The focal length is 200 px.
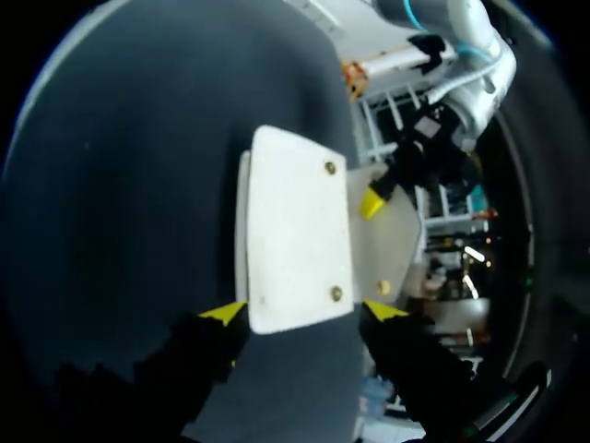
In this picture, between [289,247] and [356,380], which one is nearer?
[289,247]

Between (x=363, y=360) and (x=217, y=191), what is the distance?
1.844 feet

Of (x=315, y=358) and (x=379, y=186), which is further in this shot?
(x=315, y=358)

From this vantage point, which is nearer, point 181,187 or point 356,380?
point 181,187

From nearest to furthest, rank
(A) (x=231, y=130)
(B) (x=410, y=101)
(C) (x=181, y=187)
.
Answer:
1. (C) (x=181, y=187)
2. (A) (x=231, y=130)
3. (B) (x=410, y=101)

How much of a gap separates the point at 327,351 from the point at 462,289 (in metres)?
3.891

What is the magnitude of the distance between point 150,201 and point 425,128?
30.6cm

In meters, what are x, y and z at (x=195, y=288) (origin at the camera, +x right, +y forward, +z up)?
(-0.107, 0.168, -0.058)

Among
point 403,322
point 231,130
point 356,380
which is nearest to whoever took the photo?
point 403,322

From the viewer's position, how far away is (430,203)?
2.411m

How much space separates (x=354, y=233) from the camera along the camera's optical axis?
0.851 ft

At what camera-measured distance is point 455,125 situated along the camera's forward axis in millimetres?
154

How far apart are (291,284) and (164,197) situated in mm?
148

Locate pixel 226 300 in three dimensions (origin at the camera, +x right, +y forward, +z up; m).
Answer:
(-0.085, 0.193, -0.077)

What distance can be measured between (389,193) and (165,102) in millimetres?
288

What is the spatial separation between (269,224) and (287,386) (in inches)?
10.29

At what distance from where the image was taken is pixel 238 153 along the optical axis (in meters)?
0.221

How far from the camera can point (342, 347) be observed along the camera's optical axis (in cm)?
37.2

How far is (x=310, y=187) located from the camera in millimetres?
206

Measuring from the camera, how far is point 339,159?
0.794 feet

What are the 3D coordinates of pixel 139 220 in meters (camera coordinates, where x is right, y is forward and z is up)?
(-0.147, 0.130, 0.009)

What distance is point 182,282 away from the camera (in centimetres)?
15.8

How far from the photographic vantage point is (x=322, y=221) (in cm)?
21.0
